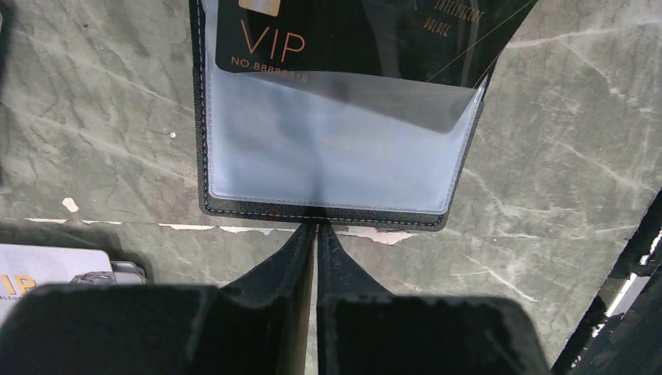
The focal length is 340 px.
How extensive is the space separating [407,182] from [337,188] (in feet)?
0.09

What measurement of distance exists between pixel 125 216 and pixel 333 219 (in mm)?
93

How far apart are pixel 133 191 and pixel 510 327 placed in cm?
15.0

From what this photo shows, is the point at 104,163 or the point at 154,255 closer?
the point at 104,163

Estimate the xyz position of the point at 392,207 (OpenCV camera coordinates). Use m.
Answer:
(0.025, 0.007, 0.137)

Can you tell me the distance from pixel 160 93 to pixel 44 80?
0.04m

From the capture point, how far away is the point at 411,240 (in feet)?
0.51

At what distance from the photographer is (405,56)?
0.358 feet

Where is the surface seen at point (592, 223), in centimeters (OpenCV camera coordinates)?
(12.0, 1.6, 15.3)

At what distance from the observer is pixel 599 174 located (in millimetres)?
141

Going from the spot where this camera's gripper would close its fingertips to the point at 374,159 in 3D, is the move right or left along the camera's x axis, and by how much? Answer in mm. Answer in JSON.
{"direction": "right", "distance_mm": 23}

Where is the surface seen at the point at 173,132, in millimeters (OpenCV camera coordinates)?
(-61, -22, 130)

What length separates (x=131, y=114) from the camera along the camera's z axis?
127mm

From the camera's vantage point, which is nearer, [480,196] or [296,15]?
[296,15]

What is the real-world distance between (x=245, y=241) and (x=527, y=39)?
137mm

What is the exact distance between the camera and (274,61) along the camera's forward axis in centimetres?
11.0

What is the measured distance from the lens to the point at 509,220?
0.498 ft

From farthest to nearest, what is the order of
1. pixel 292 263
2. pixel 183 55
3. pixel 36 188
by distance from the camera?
pixel 36 188 > pixel 183 55 > pixel 292 263

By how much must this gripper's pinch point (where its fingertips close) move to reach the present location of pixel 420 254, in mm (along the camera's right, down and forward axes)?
(49, 13, 11)

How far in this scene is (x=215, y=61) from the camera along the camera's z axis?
110 mm

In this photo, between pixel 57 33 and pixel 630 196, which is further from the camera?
pixel 630 196

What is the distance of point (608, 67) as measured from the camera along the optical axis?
0.394 feet

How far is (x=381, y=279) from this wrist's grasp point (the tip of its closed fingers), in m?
0.04

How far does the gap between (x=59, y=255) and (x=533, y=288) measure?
22.6 centimetres

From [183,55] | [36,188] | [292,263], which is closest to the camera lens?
[292,263]

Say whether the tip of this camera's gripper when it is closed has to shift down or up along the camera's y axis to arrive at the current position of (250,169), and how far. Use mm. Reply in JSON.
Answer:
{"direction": "up", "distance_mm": 25}

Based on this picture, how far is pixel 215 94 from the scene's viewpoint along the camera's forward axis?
11.5 cm
